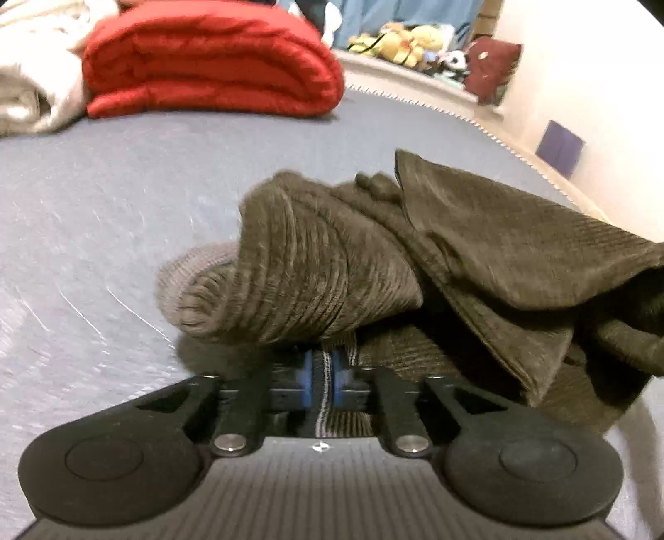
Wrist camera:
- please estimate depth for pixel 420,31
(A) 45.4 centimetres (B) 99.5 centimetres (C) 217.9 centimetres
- (B)
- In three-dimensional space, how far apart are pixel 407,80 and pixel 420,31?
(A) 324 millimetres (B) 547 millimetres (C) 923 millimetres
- (A)
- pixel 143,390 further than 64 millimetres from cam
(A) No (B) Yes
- (B)
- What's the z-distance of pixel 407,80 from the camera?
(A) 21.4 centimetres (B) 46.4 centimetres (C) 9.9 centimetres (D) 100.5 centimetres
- (D)
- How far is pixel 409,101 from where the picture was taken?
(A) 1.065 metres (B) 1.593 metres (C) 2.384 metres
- (A)
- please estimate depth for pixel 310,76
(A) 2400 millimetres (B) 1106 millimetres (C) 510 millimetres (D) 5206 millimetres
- (C)
